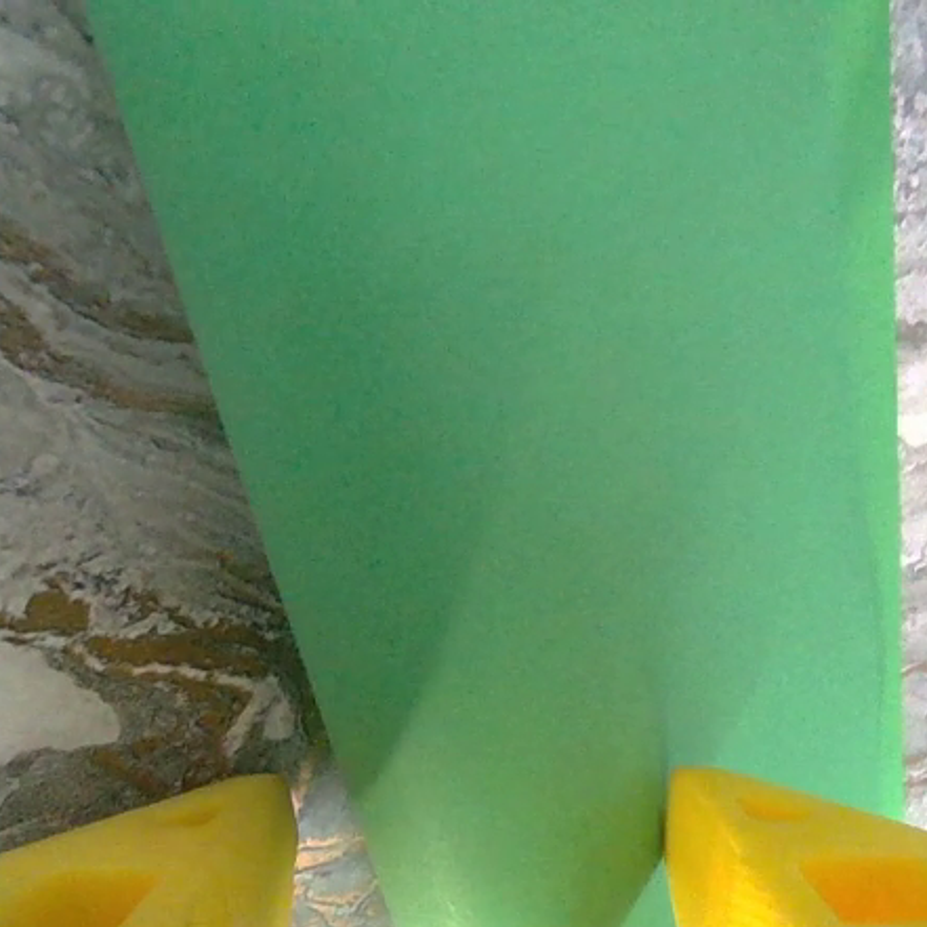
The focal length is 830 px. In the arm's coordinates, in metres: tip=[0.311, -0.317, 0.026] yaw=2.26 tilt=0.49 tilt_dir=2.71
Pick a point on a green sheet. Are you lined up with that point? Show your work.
Green sheet: at (532, 268)
Going straight down, the gripper lands at: (451, 787)
Offset right in the picture ≈ 0.009 m
Offset up in the picture ≈ 0.060 m
Picture right, in the arm's axes = (cos(yaw), sin(yaw)) = (cos(2.26), sin(2.26)) = (-0.636, 0.772)
Picture up, in the arm's axes = (-sin(yaw), cos(yaw)) = (-0.772, -0.636)
Move = offset right × picture right + offset up × picture up = 0.009 × (-0.636, 0.772) + 0.060 × (-0.772, -0.636) = (-0.052, -0.031) m
New position = tip + move = (0.311, -0.317) + (-0.052, -0.031) = (0.259, -0.348) m
Length of the move = √((-0.052)² + (-0.031)²) = 0.061 m
Lined up (within 0.02 m)? 0.061 ≥ 0.02, so no
